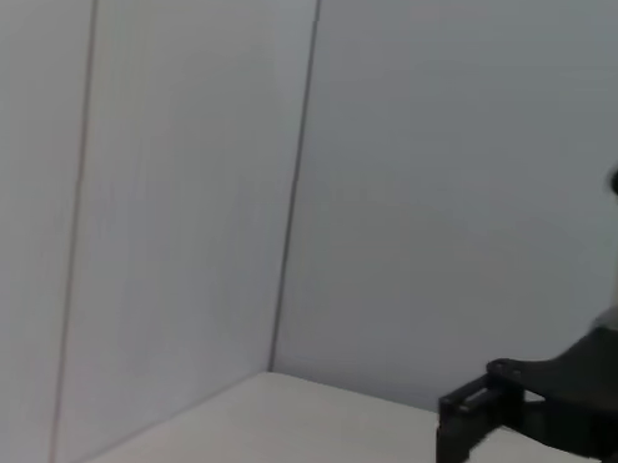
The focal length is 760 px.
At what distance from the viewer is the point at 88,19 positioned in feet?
1.835

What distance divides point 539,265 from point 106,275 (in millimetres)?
484

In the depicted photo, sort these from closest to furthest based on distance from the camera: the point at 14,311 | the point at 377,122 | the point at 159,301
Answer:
the point at 14,311 → the point at 159,301 → the point at 377,122

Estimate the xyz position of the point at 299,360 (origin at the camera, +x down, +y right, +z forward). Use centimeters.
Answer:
(16.4, -1.3, 96.7)

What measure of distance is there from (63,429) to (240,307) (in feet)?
0.967

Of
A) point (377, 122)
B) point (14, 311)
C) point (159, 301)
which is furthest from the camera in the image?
point (377, 122)

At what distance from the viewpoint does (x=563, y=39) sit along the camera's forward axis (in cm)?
83.3

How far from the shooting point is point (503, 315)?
873mm

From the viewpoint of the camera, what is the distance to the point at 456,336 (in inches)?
35.16

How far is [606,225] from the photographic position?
0.835 metres

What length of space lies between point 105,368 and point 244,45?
13.77 inches

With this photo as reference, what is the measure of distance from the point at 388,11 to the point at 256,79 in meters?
0.200

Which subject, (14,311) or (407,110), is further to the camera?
(407,110)

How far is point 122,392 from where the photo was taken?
2.220 ft

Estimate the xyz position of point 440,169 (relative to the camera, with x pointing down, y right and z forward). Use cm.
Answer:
(-7.3, 15.3, 88.9)

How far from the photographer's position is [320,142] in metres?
0.943

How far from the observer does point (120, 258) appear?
640 millimetres

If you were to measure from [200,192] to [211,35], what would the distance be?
0.149 m

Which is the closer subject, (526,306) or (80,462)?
(80,462)

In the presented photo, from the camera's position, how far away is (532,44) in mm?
844

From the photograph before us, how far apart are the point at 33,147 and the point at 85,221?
0.082 meters

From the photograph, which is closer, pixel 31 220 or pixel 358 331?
pixel 31 220

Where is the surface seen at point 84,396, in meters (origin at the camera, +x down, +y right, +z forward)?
(0.135, -0.184, 0.627)
